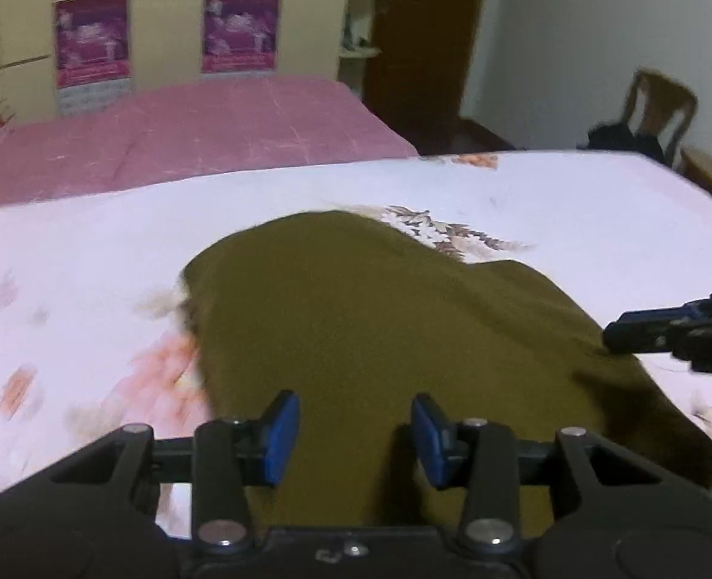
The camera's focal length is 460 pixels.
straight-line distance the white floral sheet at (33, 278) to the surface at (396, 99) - 2836mm
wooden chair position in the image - (661, 113)
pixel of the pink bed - (173, 138)
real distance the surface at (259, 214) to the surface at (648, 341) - 320mm
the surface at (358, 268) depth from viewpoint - 251mm
